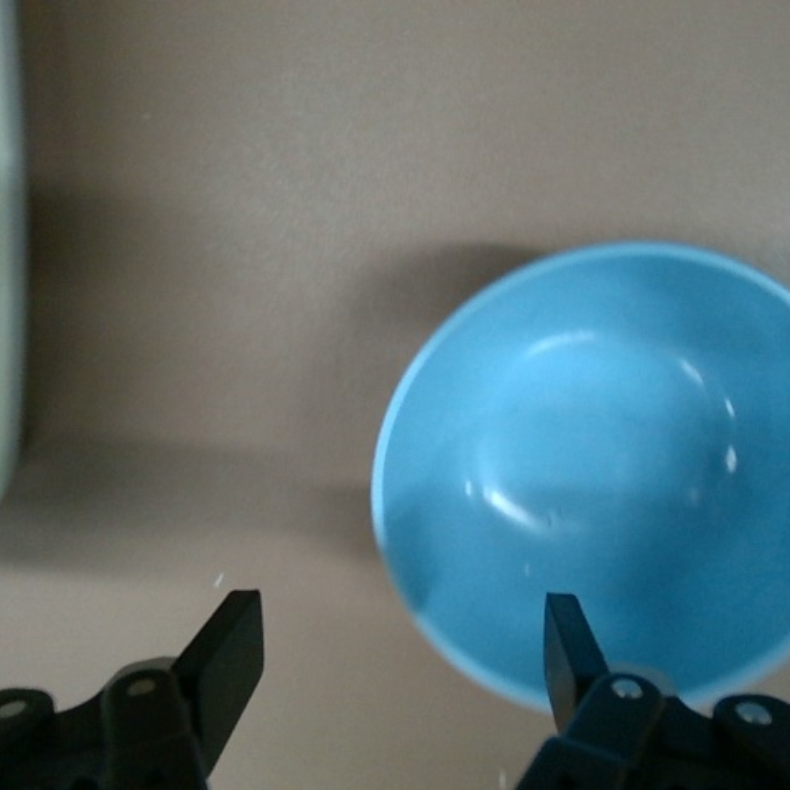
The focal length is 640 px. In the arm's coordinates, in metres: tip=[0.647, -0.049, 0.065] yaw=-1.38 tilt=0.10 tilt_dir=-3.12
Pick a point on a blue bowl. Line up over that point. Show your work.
Blue bowl: at (636, 432)
Going straight down, the gripper lands at: (406, 602)
Gap right in the image ~ 0.077 m
Gap up in the image ~ 0.039 m
Image right, in the arm's axes = (cos(yaw), sin(yaw)) = (cos(-1.38), sin(-1.38)) = (0.190, -0.982)
Image up, in the arm's axes = (-sin(yaw), cos(yaw)) = (0.982, 0.190)
Move = gap right * image right + gap up * image up = 0.077 * (0.190, -0.982) + 0.039 * (0.982, 0.190) = (0.053, -0.068) m
Goal = tip + move = (0.647, -0.049) + (0.053, -0.068) = (0.700, -0.117) m
Length of the move = sqrt(0.053**2 + (-0.068)**2) = 0.086 m
Lined up to begin with (within 0.02 m)? 0.086 >= 0.02, so no
